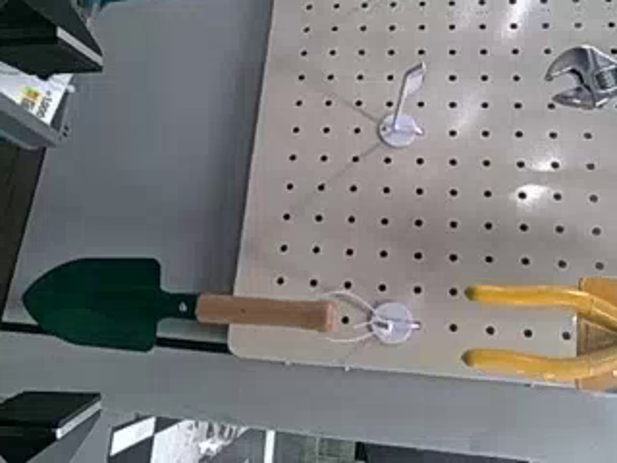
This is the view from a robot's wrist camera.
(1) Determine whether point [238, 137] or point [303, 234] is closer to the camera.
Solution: Point [303, 234].
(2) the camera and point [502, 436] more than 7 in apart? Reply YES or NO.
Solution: YES.
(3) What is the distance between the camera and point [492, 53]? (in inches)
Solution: 15.6 in.
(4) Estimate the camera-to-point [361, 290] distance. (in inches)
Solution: 13.8 in.
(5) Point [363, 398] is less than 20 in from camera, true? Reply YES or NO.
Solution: YES.
